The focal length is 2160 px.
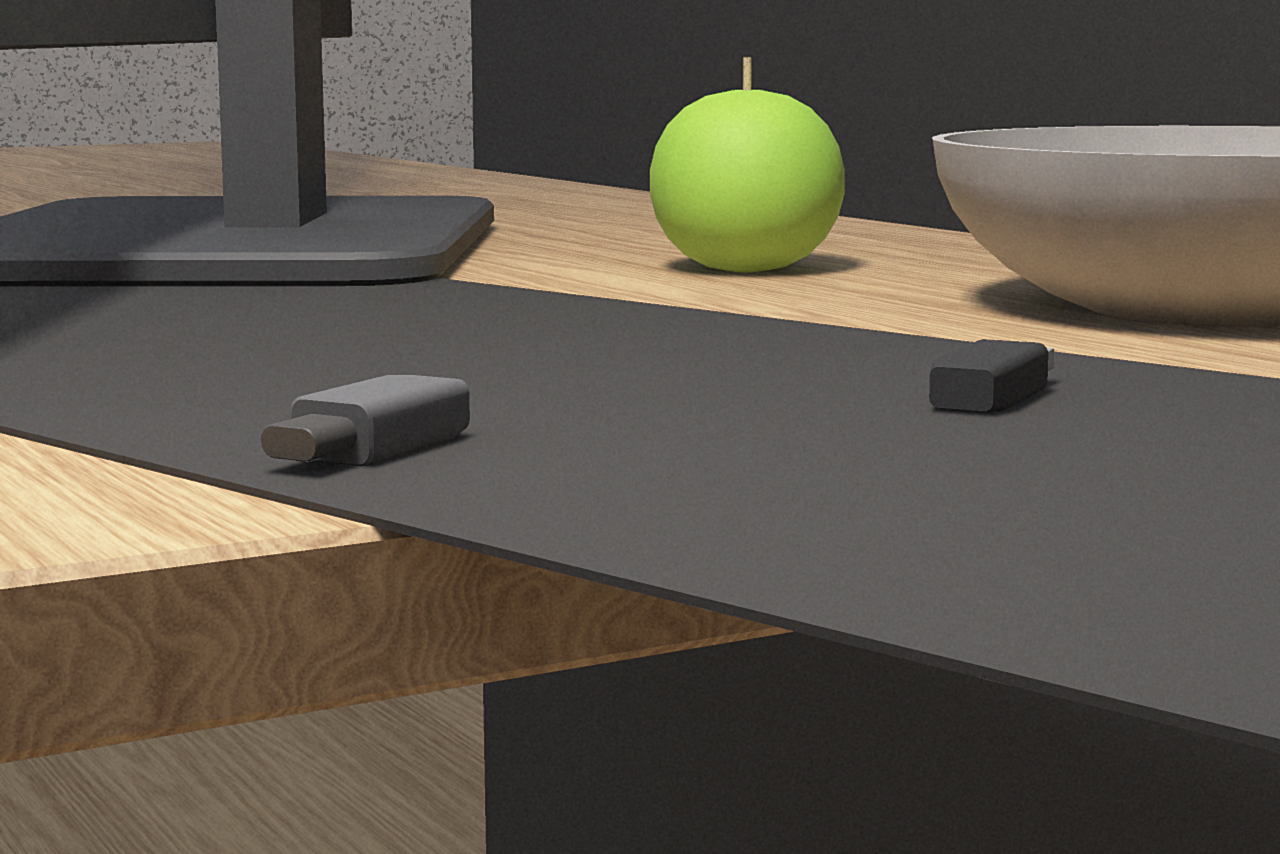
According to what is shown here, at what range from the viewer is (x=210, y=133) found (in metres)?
2.729

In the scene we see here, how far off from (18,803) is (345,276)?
1.921 m

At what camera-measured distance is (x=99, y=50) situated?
8.774 feet

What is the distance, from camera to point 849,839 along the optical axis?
4.039 feet

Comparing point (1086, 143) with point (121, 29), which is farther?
point (1086, 143)

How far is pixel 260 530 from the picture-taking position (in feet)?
1.095

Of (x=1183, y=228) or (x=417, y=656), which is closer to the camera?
(x=417, y=656)

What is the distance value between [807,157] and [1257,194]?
0.581ft

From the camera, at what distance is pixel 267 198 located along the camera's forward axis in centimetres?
71.1

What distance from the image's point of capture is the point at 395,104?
2788 millimetres

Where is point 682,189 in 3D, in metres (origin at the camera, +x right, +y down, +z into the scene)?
(0.013, -0.072, 0.656)

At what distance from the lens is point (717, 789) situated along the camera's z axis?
135.8cm

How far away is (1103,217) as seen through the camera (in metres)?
0.523

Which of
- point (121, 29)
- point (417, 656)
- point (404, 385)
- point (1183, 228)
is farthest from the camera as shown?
point (121, 29)

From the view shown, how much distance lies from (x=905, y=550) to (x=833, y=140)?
1.219 feet

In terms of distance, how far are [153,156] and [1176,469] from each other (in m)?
1.024

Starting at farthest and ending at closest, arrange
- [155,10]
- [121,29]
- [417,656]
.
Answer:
1. [155,10]
2. [121,29]
3. [417,656]

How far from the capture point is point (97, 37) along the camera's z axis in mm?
565

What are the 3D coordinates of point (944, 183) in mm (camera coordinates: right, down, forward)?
(82, -65, 578)

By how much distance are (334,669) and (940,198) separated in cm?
80.7

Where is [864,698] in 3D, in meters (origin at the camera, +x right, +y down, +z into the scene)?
(0.125, 0.152, 1.204)

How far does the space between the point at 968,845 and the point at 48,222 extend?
0.619 metres
